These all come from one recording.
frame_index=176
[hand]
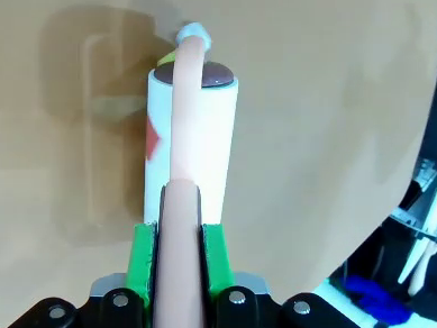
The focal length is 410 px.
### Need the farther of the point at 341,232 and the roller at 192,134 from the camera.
the point at 341,232

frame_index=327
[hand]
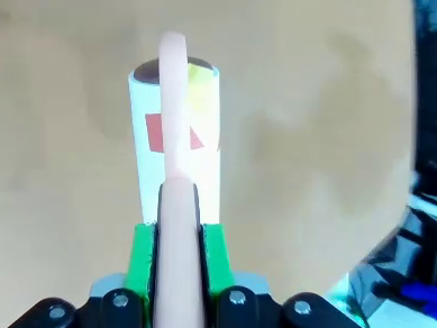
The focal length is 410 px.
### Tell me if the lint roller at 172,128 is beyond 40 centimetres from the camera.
no

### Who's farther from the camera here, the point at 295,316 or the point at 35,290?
the point at 35,290

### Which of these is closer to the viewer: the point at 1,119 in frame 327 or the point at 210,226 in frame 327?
the point at 210,226 in frame 327

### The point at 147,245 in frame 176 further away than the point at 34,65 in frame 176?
no

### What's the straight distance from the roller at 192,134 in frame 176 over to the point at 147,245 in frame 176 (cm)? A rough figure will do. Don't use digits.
five centimetres

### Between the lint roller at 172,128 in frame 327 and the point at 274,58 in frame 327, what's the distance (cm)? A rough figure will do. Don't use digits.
twenty-six centimetres

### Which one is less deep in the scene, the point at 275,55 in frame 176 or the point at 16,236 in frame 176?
the point at 16,236 in frame 176

